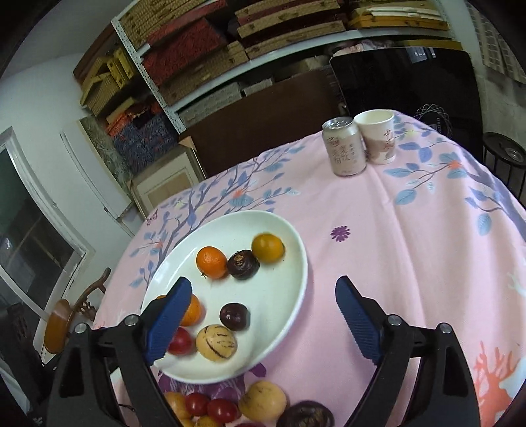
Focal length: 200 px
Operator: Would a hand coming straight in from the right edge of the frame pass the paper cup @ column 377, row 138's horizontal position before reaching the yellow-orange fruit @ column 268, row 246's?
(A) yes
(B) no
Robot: A
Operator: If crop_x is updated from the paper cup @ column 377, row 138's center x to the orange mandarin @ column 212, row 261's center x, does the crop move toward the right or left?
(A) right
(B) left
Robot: B
